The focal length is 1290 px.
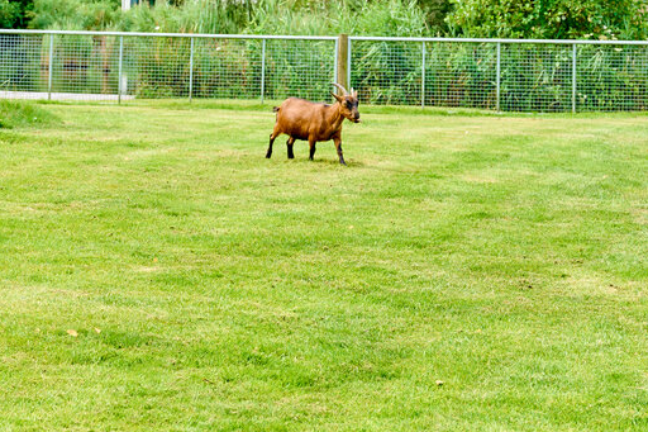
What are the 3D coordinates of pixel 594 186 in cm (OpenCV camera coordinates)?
(266, -28, 1253)

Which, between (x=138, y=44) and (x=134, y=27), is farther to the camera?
(x=134, y=27)

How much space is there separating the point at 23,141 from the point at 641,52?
13.2 meters

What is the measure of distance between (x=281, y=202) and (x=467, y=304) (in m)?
3.92

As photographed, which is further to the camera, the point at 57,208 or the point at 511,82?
the point at 511,82

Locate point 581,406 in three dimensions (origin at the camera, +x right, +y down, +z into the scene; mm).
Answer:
(1075, 792, 5351)

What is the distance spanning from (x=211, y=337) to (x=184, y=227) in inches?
130

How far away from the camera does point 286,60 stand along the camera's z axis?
25.3m

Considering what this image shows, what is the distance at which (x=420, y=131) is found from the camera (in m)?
18.8

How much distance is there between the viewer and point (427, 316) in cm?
701

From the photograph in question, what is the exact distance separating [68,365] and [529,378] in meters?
2.07

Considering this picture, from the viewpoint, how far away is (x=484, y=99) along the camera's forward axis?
24.7 metres

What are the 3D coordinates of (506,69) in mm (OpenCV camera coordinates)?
(3525, -2830, 24586)

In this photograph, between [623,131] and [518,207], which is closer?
[518,207]

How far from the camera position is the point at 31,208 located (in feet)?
33.8

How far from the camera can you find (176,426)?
505 cm

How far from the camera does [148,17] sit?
1267 inches

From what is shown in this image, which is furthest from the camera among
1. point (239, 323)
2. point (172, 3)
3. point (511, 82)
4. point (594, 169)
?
point (172, 3)

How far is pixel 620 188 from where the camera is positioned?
12456 mm

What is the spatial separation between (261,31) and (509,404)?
76.0 feet

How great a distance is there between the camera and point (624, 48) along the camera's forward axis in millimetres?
24250

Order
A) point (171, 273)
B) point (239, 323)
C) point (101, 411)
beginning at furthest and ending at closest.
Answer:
1. point (171, 273)
2. point (239, 323)
3. point (101, 411)

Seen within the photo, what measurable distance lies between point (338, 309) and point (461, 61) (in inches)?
715
